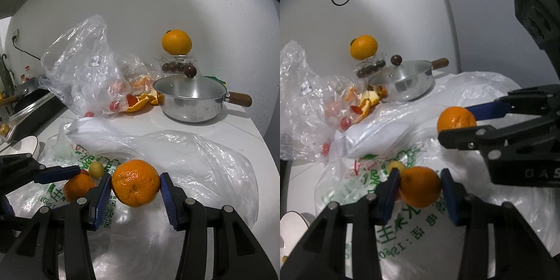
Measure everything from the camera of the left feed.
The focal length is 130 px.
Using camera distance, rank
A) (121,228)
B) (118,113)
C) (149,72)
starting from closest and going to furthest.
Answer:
(121,228)
(118,113)
(149,72)

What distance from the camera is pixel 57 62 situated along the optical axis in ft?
0.791

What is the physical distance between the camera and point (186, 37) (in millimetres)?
287

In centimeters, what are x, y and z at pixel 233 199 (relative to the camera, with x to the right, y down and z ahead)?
(11.8, 7.3, 12.3)

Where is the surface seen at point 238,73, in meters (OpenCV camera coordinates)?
(0.414, -0.277, 0.383)

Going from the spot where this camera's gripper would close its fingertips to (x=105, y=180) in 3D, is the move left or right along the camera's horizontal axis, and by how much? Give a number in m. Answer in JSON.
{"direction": "left", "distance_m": 0.025}

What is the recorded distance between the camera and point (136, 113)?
32.3 centimetres

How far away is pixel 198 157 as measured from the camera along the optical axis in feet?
0.583

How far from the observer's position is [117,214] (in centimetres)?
14.3

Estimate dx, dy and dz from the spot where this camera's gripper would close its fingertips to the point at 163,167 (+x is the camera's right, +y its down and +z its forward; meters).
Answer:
(0.036, -0.001, 0.045)

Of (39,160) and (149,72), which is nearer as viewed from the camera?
(39,160)

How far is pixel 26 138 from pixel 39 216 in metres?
0.349

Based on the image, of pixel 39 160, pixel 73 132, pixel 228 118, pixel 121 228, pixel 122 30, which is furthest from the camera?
pixel 122 30

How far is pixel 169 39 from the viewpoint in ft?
0.988

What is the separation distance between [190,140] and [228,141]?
8.2 cm

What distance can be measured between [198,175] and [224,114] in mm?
201

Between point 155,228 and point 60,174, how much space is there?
12.4 centimetres

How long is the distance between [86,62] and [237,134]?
379mm

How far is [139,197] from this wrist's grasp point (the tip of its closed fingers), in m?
0.030

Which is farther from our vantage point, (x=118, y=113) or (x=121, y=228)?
(x=118, y=113)

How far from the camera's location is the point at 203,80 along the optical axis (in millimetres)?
246

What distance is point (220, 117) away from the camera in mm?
261

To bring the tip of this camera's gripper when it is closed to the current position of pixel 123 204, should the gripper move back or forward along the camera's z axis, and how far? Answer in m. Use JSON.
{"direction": "forward", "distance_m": 0.024}

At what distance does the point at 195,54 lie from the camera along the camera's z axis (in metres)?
0.403

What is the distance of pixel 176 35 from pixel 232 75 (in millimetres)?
300

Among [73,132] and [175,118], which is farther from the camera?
[175,118]

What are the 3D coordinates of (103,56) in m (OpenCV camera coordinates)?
(-0.087, -0.205, 0.271)
